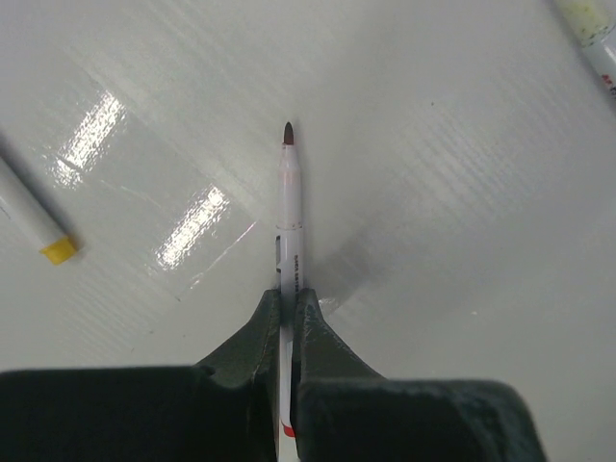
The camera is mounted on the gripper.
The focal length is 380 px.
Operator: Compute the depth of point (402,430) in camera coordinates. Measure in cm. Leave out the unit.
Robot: 3
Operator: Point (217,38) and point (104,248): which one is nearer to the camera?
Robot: point (217,38)
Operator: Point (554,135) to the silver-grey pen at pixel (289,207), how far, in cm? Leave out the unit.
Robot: 9
